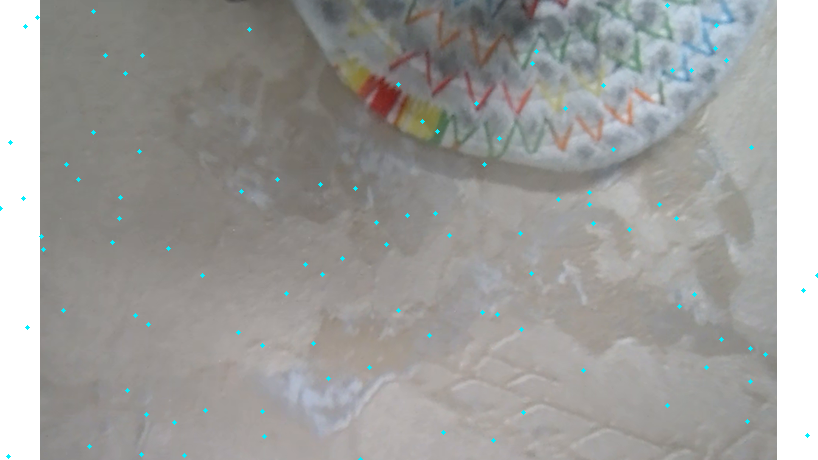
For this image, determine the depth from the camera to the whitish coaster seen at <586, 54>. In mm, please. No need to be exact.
102
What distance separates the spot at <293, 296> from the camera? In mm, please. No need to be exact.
105
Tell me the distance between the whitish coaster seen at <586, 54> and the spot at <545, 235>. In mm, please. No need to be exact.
35
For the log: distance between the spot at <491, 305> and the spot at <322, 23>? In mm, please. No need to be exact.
64
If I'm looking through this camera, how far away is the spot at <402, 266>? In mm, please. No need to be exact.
107
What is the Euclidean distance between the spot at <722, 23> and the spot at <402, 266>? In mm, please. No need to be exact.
80
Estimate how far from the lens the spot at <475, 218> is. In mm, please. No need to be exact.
108
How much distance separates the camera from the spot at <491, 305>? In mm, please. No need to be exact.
110
